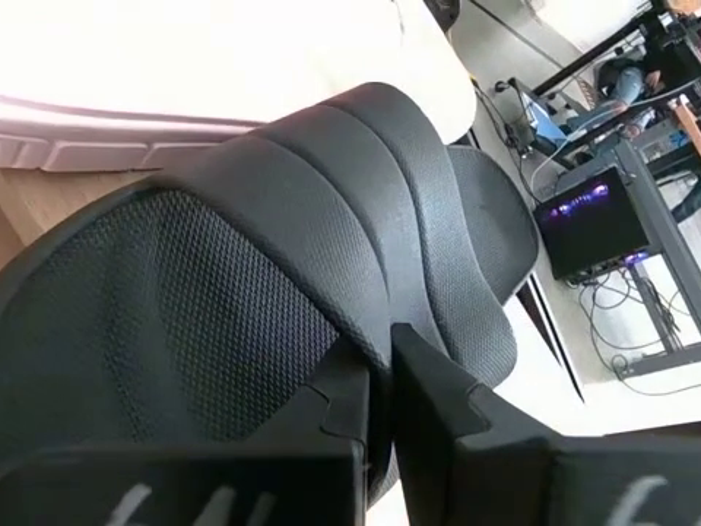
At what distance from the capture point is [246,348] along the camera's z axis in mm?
106

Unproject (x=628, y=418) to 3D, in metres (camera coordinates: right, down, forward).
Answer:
(1.470, 0.823, 2.537)

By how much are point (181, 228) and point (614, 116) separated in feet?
11.09

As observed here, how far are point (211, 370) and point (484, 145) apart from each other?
9.295ft

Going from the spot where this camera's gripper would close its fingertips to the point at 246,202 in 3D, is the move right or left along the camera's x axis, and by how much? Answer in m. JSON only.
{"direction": "left", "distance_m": 0.029}

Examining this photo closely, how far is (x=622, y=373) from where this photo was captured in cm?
268.5

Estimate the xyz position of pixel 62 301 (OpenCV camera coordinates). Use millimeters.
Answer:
(-60, 8, 96)

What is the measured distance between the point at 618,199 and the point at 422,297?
2758mm

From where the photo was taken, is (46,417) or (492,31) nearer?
(46,417)

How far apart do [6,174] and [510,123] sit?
3298 millimetres

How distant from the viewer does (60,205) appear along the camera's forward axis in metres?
0.12

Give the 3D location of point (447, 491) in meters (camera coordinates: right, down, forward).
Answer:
(0.013, 0.030, 0.062)

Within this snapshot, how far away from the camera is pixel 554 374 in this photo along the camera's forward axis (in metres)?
0.26

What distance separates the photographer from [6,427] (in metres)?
0.09

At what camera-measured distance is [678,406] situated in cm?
306.7

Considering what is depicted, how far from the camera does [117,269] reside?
0.332 feet

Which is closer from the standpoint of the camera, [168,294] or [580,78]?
[168,294]

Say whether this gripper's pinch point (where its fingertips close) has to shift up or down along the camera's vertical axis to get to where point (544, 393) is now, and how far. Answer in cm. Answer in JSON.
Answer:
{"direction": "down", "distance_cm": 4.8}

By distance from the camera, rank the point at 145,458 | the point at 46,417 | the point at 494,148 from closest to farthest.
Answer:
the point at 145,458
the point at 46,417
the point at 494,148

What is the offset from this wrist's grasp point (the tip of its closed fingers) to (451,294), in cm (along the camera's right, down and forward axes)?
(2.1, -1.0, 2.3)

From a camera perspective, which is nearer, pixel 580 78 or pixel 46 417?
pixel 46 417

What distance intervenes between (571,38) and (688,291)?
2.84m

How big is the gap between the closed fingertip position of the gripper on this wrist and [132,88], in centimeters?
9.1

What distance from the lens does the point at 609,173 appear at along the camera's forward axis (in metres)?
2.55

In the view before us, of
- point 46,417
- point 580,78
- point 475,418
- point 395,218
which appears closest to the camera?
point 475,418

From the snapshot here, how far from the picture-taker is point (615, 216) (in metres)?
2.48

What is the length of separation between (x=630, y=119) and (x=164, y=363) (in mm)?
3378
